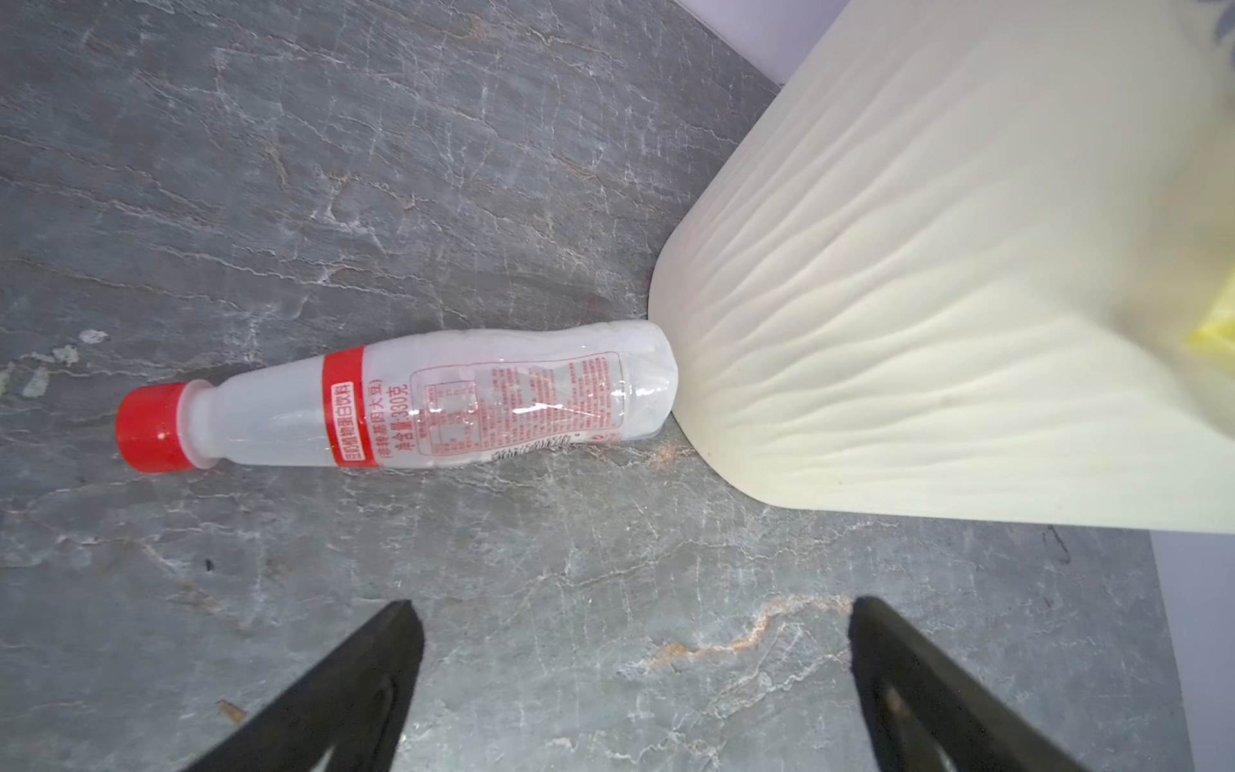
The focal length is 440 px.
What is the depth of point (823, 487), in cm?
21.6
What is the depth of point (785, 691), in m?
0.260
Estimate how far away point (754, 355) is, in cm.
20.7
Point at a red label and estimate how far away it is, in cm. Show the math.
Location: (341, 368)
Edges: (340, 352), (354, 466)
Size in pixels = sqrt((354 - 340)^2 + (466 - 352)^2) = 115 px
True size: about 4.2 cm
Depth = focal length * true size / size in pixels = 440 * 4.2 / 115 = 16.1 cm
